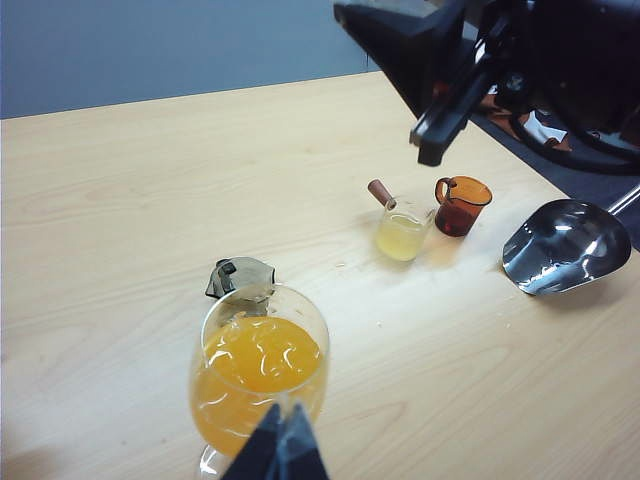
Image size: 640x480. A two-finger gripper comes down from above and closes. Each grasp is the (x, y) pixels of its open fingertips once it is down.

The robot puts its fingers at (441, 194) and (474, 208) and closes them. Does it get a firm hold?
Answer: No

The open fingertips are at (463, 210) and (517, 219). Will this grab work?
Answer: No

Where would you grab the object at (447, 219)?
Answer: [[425, 192], [488, 220]]

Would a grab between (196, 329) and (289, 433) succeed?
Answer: Yes

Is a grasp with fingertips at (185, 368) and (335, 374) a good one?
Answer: Yes

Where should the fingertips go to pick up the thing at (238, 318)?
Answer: [[185, 369], [334, 367]]

